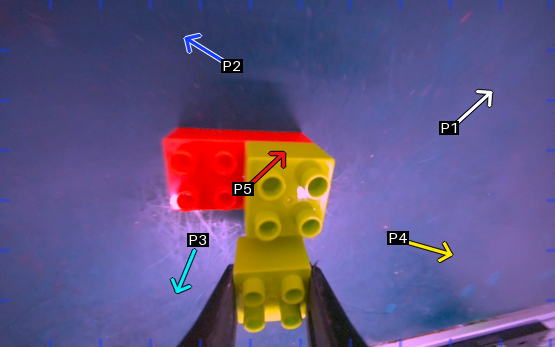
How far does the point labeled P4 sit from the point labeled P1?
I get 11.9 centimetres.
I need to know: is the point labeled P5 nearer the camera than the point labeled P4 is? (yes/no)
yes
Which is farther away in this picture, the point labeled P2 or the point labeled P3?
The point labeled P3 is the more distant one.
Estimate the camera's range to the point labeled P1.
11.1 centimetres.
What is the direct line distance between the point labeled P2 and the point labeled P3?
It comes to 13.5 centimetres.
